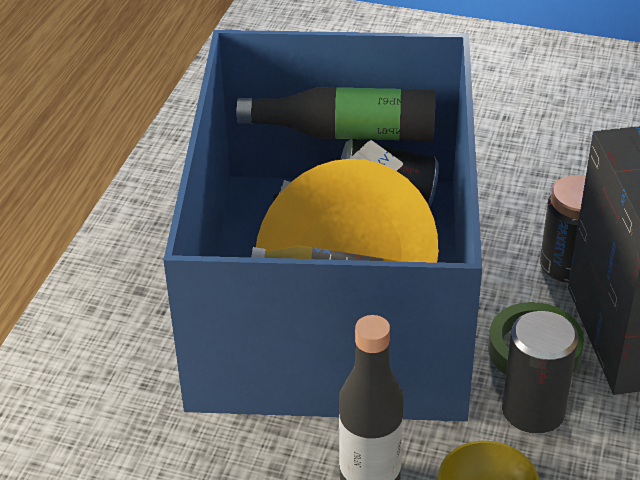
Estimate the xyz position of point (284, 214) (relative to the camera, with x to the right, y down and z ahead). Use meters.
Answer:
(-0.039, -0.028, 1.381)

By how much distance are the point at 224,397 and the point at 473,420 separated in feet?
0.860

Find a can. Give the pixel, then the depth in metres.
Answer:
(539,371), 1.244 metres

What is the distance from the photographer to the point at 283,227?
1.380 meters

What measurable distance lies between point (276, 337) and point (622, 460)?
37.4 cm

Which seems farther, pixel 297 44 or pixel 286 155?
pixel 286 155

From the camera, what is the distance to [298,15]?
1.923 meters

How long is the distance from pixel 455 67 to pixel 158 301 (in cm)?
44.5

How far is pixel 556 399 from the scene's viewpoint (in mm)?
1276

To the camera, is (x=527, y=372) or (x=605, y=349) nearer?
(x=527, y=372)

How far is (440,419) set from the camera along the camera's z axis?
1.327 meters

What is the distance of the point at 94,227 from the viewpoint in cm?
156.6

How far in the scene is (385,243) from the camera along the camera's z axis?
1345mm

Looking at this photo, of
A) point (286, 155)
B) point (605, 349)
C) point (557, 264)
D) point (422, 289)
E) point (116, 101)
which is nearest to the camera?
point (422, 289)

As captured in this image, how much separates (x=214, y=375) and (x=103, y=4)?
2.327 meters

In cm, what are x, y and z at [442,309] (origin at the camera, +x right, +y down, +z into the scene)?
(11.8, 6.7, 121.8)

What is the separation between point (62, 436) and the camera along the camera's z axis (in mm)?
1320

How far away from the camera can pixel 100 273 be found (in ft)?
4.935
